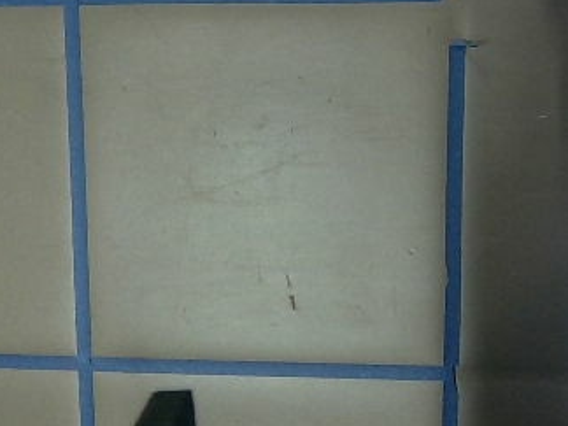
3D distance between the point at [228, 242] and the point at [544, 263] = 19.7 cm
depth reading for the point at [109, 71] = 51.3 cm
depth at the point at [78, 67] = 51.6 cm
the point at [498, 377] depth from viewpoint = 50.9 cm
